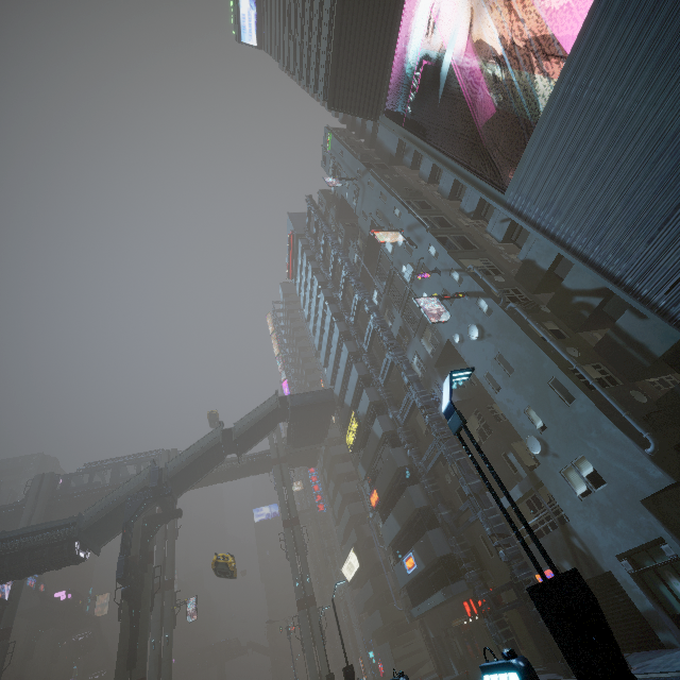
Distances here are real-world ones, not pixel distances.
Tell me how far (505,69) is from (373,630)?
6445 cm

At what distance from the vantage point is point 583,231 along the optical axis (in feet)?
39.2

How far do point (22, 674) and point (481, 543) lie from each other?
298 ft

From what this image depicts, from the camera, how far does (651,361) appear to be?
42.8 feet

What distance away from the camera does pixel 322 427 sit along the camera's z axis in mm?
45812

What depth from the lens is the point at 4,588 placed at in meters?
35.6

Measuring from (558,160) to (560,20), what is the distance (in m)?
26.6

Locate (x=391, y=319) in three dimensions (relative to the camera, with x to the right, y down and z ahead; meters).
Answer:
(4.63, -1.86, 30.53)

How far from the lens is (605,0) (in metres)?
10.5

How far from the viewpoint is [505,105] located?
3117cm

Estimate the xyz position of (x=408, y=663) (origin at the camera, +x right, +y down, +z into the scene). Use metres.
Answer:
(7.38, 34.82, 36.59)

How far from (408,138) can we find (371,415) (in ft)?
69.9

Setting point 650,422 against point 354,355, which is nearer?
point 650,422

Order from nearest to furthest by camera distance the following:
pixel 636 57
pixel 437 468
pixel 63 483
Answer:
1. pixel 636 57
2. pixel 437 468
3. pixel 63 483

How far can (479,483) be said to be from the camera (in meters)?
19.1

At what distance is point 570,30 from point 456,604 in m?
46.9

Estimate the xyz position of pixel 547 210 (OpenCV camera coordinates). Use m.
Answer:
(8.04, -5.00, 13.16)

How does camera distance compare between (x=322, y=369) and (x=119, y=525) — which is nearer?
(x=119, y=525)

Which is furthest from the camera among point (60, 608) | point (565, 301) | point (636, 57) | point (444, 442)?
point (60, 608)

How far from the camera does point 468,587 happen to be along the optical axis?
66.6 feet

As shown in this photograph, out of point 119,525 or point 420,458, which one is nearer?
point 420,458

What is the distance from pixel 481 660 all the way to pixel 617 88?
32.5 m

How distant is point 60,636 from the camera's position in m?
72.1
